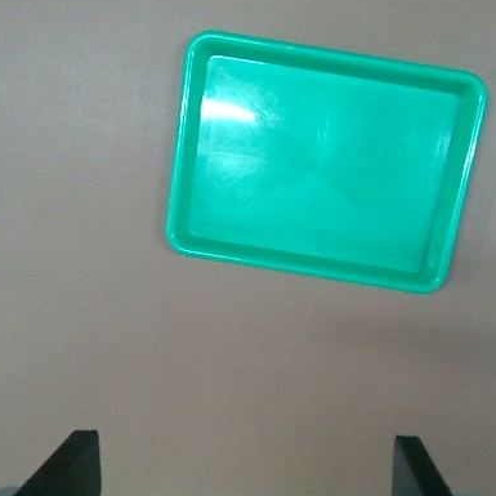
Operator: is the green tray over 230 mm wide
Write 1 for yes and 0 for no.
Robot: 1
